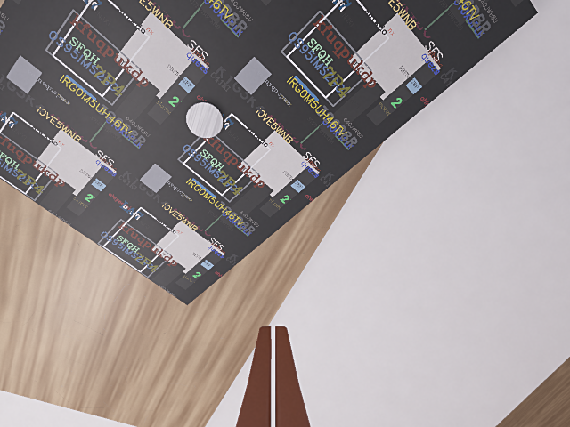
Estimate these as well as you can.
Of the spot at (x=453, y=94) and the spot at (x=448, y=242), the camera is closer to the spot at (x=453, y=94).
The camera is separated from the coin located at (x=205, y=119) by twenty-one centimetres.
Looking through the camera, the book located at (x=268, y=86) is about twenty centimetres away.
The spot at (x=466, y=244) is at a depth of twenty-seven centimetres.
